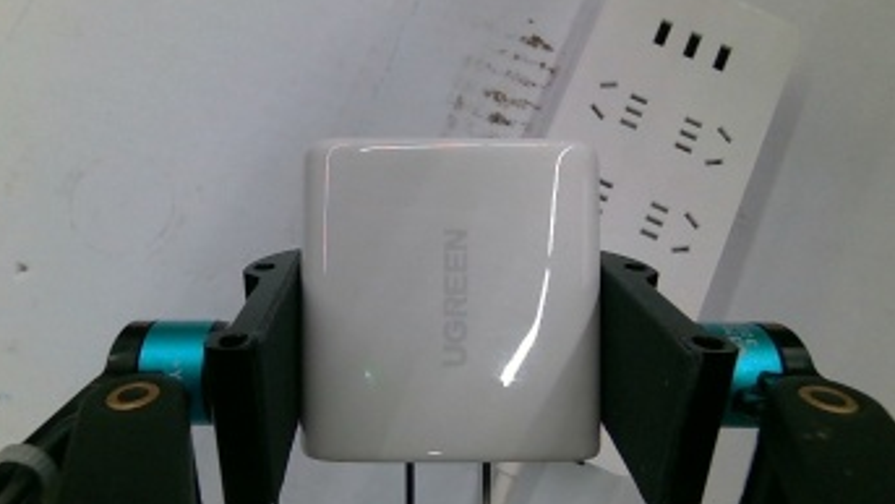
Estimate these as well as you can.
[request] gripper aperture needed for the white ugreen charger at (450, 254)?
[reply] approximately 4.1 cm
